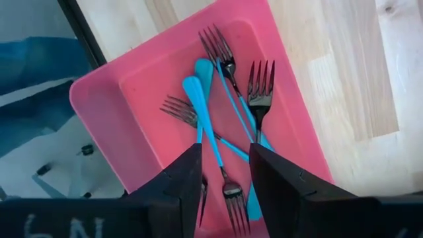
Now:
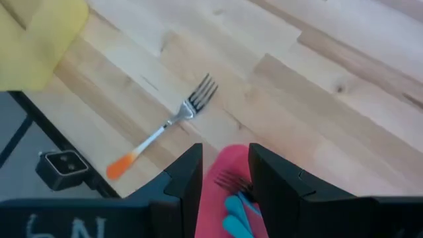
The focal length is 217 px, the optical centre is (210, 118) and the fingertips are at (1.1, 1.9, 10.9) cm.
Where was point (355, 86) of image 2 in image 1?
[405, 13]
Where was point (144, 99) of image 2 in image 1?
out of view
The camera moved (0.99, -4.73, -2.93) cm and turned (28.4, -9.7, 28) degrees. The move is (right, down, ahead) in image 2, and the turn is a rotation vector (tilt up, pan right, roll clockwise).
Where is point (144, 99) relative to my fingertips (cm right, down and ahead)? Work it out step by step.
Match in image 1: out of view, so can't triangulate
Depth: about 30.7 cm
Right of the camera = (x - centre x) * depth / focal length = (144 - 210) * 30.7 / 217 = -9.3 cm
Down from the camera = (y - centre y) * depth / focal length = (99 - 118) * 30.7 / 217 = -2.7 cm
Offset = (right, down, depth) - fingertips = (-9.3, -2.7, 30.7) - (1.1, 1.9, 10.9) = (-10.4, -4.6, 19.8) cm
Between the fingers? no
